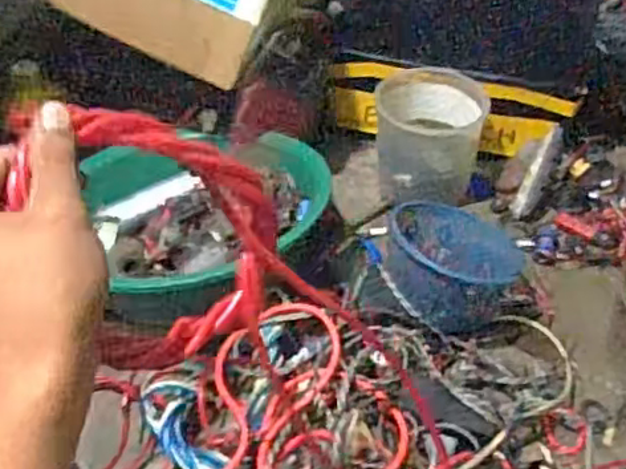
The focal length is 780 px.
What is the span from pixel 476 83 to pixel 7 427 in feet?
3.128

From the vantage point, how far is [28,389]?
33.3 cm

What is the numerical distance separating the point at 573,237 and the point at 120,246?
2.016 feet

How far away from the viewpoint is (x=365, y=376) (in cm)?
87.1

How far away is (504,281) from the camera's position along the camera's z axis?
101.9 centimetres

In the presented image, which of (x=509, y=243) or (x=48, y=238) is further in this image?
(x=509, y=243)

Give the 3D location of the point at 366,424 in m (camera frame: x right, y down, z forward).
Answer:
(0.058, 0.202, 0.841)

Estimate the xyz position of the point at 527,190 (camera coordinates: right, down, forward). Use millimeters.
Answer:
(321, -65, 1141)

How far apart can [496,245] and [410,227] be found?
12.8cm

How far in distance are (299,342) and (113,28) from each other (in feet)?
1.507

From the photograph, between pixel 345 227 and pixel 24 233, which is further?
pixel 345 227

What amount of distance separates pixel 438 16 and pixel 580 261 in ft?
1.399

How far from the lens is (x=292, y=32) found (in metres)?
1.148

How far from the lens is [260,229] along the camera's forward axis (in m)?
0.459

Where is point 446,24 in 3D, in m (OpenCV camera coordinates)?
(0.204, -0.322, 1.167)

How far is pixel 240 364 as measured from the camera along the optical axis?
0.907 metres

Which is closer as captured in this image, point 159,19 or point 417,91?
point 159,19

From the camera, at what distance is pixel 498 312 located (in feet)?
3.263

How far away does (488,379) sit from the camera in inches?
36.40

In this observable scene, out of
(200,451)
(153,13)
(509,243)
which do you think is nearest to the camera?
(200,451)

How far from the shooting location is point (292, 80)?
1.162 metres

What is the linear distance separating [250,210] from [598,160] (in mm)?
848

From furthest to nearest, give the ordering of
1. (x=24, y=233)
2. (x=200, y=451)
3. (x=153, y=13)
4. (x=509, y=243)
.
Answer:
(x=509, y=243), (x=153, y=13), (x=200, y=451), (x=24, y=233)
